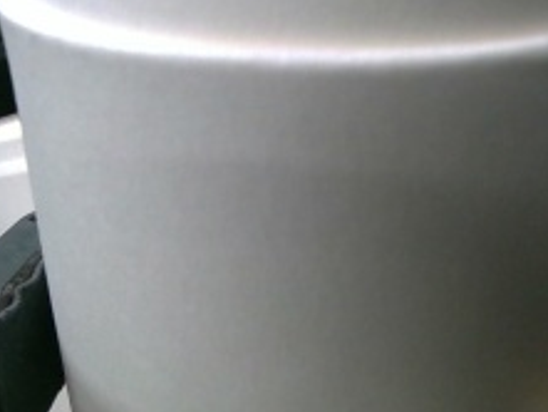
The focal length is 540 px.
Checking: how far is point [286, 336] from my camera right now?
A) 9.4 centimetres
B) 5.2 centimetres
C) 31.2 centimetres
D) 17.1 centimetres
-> B)
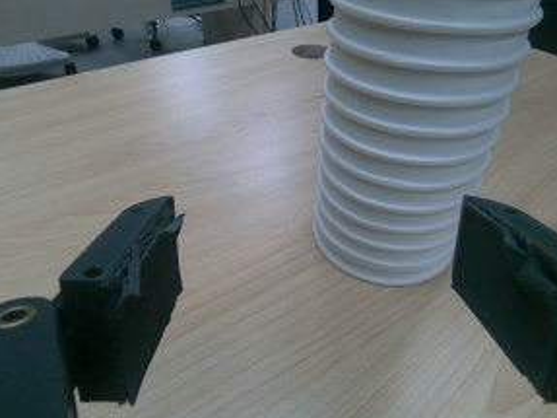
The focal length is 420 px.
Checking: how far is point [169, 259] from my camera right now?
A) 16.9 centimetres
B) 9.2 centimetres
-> B)
